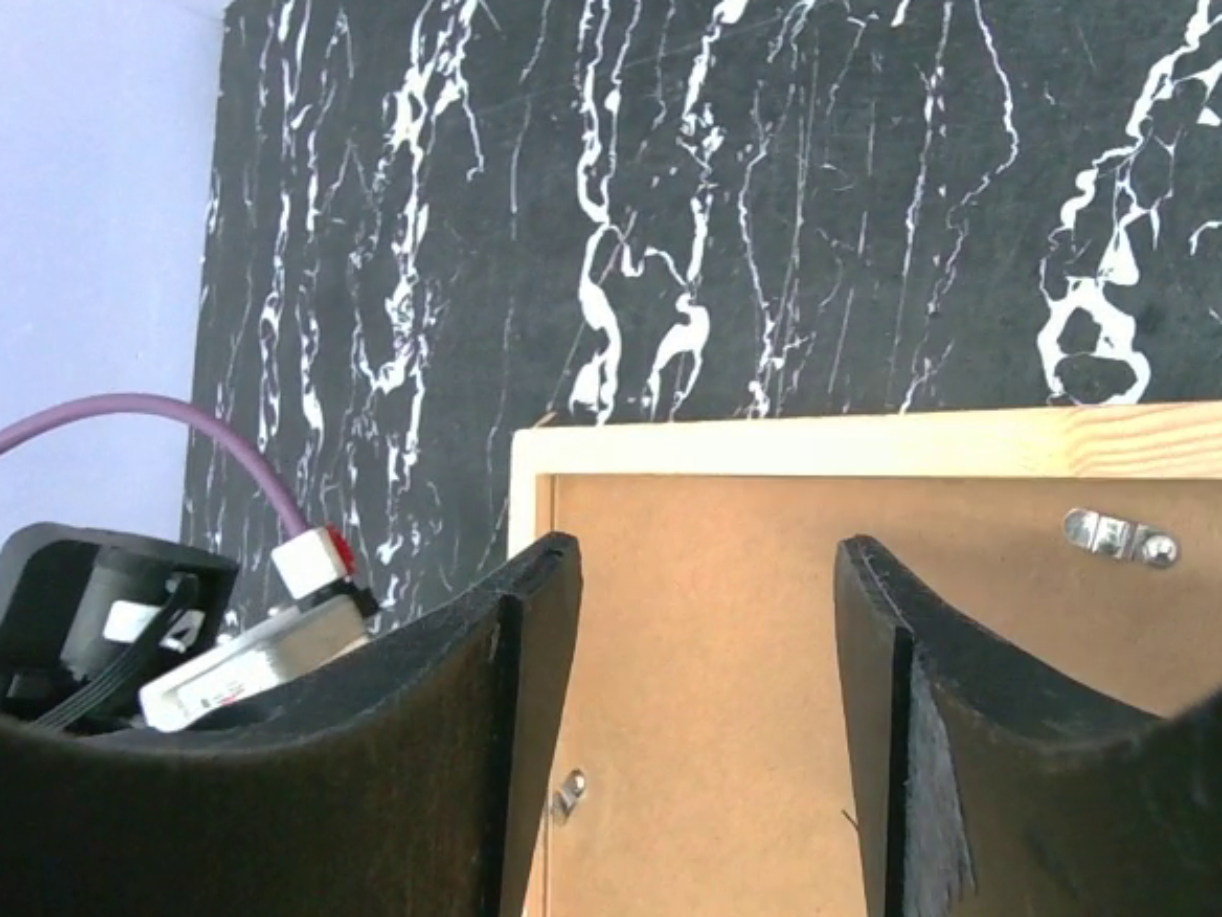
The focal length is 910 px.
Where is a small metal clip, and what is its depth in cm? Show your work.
Position in the image: (1120, 541)
Edge pixels: (1066, 524), (1177, 555)
Size in pixels = √((1177 − 1066)² + (555 − 524)²) = 115 px
Real size ≈ 2.2 cm
Distance from the camera = focal length × real size ÷ size in pixels = 910 × 2.2 ÷ 115 = 17.4 cm
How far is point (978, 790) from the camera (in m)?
0.062
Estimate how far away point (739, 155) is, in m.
0.272
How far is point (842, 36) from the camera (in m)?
0.249
